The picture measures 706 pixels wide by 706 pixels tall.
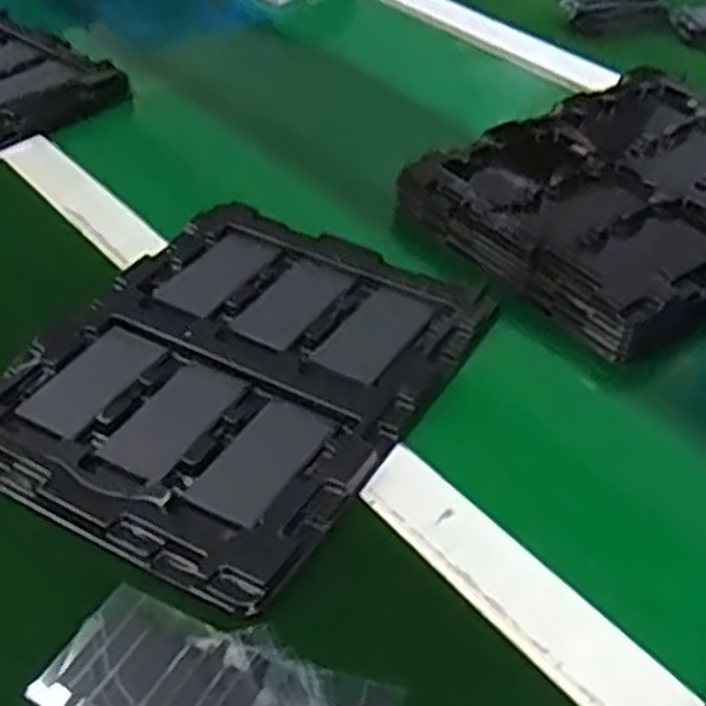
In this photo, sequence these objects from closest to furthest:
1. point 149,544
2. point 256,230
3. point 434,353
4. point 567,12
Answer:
point 149,544, point 434,353, point 256,230, point 567,12

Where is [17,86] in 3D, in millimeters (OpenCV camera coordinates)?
(-285, -225, 818)

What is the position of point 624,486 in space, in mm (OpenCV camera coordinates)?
(193, 96, 690)

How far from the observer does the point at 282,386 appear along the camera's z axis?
55.1 cm

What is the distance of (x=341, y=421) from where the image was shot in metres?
0.53

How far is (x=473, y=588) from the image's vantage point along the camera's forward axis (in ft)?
1.50

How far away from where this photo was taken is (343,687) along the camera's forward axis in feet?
1.36

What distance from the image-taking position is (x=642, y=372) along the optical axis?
630 millimetres

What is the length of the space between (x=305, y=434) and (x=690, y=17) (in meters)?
0.65

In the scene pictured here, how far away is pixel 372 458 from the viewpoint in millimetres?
511

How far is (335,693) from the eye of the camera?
1.358ft

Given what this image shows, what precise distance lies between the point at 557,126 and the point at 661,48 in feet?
0.85

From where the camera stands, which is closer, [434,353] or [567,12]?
[434,353]

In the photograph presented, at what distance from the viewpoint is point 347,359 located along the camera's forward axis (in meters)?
0.57

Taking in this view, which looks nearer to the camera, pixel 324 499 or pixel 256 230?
pixel 324 499

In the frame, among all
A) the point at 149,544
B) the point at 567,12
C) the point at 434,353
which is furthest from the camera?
the point at 567,12

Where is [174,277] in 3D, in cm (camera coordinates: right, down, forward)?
(-11.7, -4.8, 62.7)

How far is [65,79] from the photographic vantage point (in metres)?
0.82

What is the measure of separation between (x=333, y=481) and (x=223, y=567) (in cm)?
7.7

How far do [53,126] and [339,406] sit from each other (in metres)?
0.41

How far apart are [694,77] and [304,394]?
57.8 cm

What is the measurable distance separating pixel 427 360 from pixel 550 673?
206 mm

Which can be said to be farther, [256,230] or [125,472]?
[256,230]
